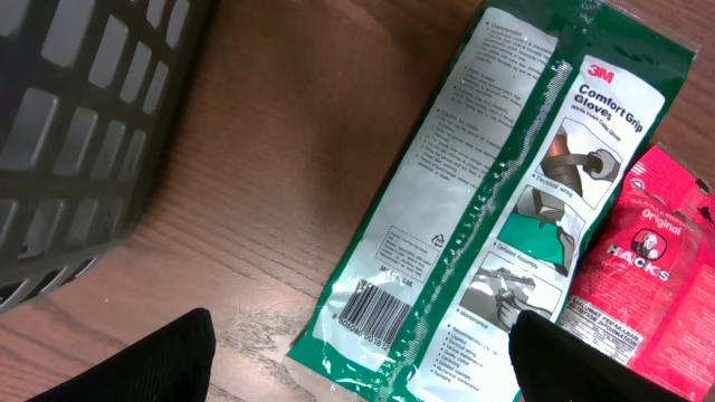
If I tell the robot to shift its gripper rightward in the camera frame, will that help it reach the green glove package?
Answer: yes
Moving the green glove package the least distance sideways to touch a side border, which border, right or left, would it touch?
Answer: right
